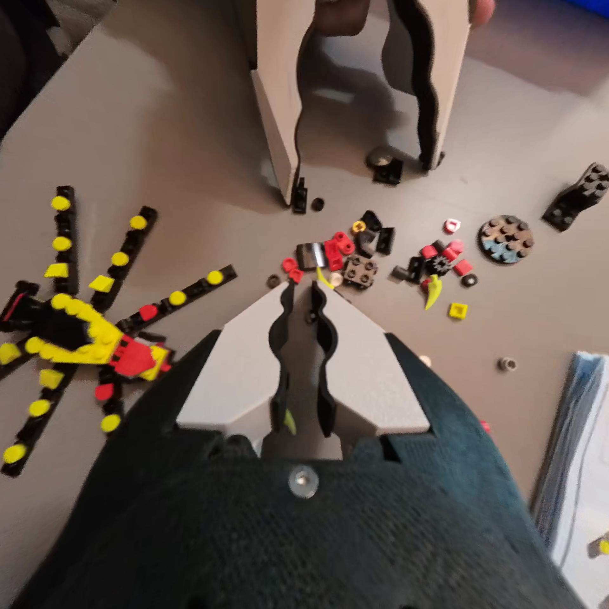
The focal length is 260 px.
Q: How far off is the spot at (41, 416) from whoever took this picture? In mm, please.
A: 138 millimetres
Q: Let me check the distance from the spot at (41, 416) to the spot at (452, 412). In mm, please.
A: 197 millimetres
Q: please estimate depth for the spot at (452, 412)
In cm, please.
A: 6.7 centimetres
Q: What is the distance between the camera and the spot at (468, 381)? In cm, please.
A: 14.9 centimetres
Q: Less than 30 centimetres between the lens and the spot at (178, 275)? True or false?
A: True
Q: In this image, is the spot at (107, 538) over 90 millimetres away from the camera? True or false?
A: False
